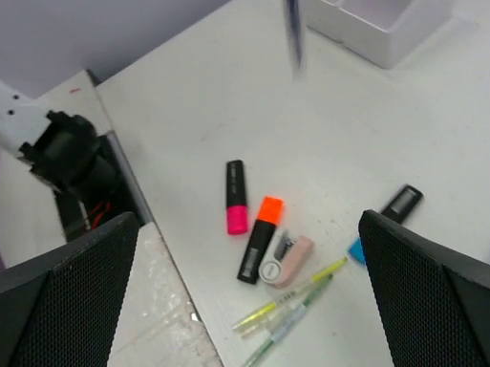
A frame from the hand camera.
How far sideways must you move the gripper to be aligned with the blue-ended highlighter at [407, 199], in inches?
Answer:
Right by 6.8 in
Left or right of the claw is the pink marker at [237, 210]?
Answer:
Left
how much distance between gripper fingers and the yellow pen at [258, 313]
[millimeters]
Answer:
~292 mm
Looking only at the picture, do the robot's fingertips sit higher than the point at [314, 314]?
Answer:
Yes
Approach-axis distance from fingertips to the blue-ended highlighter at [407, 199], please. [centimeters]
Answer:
~15.6 cm
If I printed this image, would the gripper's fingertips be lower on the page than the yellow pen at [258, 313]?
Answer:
No
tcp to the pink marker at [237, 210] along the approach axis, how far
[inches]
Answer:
~6.8 in
